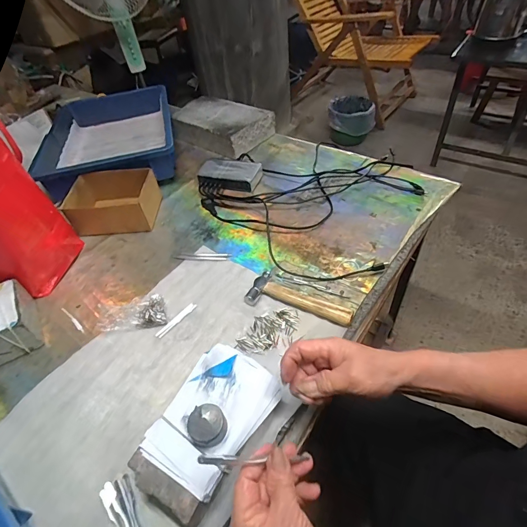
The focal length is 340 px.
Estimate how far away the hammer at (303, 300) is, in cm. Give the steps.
Edges: (249, 289), (353, 312)
True size across the line of sight ≈ 16.0 cm
Apparent size = √((353 - 249)² + (312 - 289)²) = 107 px
Distance from the camera = focal length · true size / apparent size = 340 · 16.0 / 107 = 50.8 cm
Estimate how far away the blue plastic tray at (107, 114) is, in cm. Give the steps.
Edges: (28, 170), (174, 141)
True size across the line of sight ≈ 36.1 cm
Apparent size = √((174 - 28)² + (170 - 141)²) = 149 px
Distance from the camera = focal length · true size / apparent size = 340 · 36.1 / 149 = 82.4 cm
